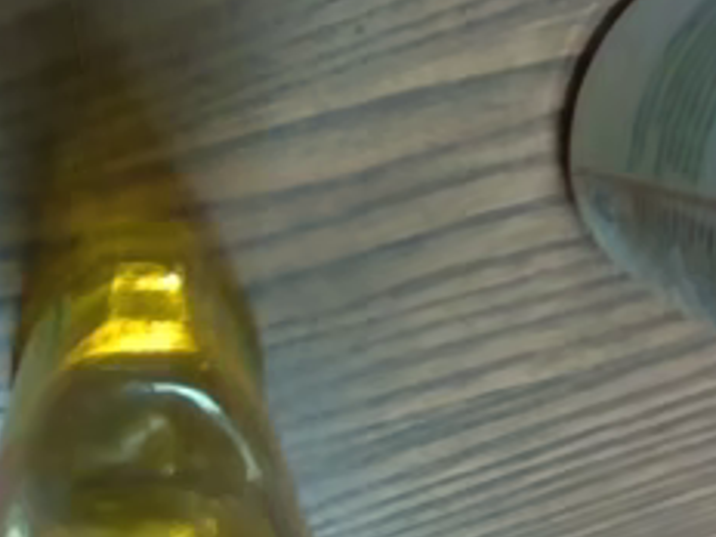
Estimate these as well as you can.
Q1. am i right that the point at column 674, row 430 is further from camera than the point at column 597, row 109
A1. Yes

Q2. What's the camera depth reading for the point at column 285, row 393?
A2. The point at column 285, row 393 appears at a camera distance of 20.0 cm.

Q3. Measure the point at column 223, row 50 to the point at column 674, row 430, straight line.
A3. The estimated distance from the point at column 674, row 430 to the point at column 223, row 50 is 13.0 cm.

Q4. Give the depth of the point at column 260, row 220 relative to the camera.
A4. As far as I can tell, the point at column 260, row 220 is 18.6 cm from the camera.

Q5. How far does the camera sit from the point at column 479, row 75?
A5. Looking through the camera, the point at column 479, row 75 is about 18.9 cm away.

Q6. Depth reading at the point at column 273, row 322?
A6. The scene depth at the point at column 273, row 322 is 19.4 cm.

